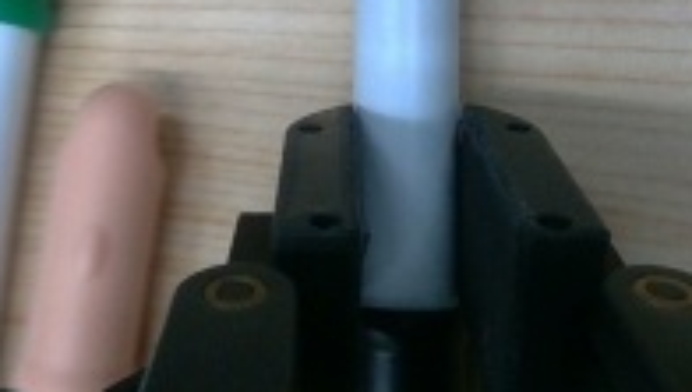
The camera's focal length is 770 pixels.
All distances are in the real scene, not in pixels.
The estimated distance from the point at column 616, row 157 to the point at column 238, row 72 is 0.059 metres.
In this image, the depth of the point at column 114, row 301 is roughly 0.117 metres.
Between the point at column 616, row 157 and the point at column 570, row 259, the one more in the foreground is the point at column 570, row 259.
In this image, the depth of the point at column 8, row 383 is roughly 0.130 metres.
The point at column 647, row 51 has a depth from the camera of 0.110 metres.
